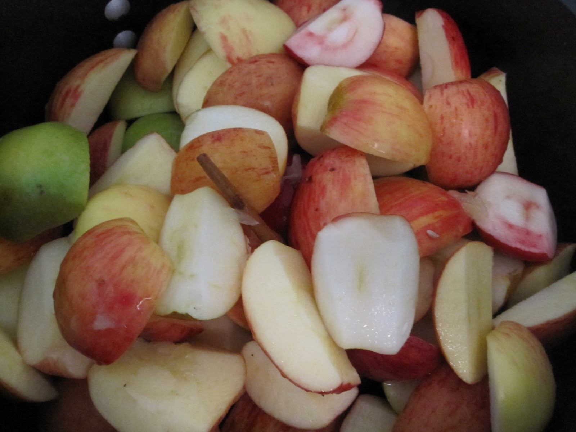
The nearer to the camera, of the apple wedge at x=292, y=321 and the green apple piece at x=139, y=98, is the apple wedge.
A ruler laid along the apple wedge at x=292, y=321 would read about 66 millimeters.
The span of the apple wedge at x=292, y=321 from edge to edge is 28 millimeters.
